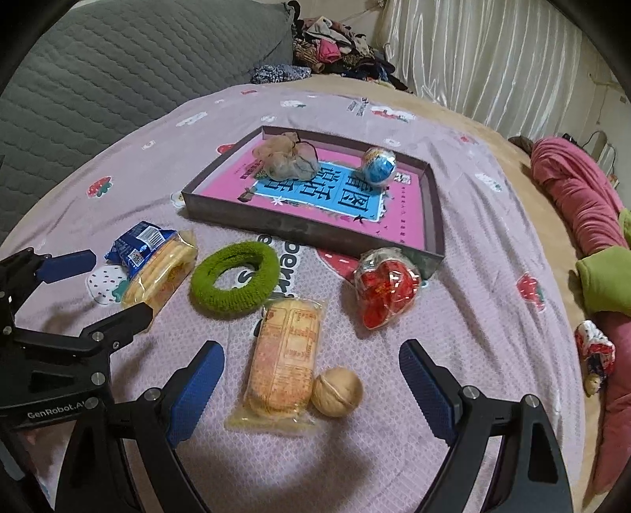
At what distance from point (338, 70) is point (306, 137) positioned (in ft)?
4.919

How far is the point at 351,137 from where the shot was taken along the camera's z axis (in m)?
0.415

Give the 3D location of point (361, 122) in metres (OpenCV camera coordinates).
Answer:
(0.117, -0.369, 0.490)

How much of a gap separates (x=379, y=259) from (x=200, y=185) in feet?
0.805

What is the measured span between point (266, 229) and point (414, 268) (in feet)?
0.514

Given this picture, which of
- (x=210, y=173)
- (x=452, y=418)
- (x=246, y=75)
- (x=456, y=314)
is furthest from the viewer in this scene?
(x=246, y=75)

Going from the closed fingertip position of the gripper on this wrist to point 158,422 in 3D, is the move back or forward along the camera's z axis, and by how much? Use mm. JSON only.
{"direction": "back", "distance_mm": 74}

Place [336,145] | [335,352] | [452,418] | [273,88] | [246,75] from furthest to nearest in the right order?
[246,75] → [273,88] → [336,145] → [335,352] → [452,418]

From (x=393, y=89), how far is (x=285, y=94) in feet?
3.015

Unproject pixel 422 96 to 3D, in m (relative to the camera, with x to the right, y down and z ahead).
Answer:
(1.022, -1.682, 1.630)

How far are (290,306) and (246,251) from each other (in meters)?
0.077

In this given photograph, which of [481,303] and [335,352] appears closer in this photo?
[335,352]

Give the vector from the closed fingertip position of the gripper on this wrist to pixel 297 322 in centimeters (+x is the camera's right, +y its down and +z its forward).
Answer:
(-1.2, -0.5, 3.4)

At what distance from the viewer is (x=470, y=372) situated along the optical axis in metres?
0.166

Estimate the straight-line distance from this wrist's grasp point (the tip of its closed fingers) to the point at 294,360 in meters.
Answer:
0.024

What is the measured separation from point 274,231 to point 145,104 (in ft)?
2.410

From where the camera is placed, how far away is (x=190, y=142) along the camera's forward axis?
38.2cm

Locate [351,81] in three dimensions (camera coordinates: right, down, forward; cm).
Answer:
(22.1, -113.5, 106.7)

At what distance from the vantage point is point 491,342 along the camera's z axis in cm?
18.3

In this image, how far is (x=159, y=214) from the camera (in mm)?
261

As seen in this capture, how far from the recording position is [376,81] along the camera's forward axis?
130.1cm

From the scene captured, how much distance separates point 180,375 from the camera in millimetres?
81

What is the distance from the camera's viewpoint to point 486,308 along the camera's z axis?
0.686 ft

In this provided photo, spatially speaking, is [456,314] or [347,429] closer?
[347,429]

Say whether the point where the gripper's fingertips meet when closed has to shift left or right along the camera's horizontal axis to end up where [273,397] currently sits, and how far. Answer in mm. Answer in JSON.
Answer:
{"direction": "left", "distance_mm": 24}

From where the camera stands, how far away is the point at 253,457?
0.120 metres
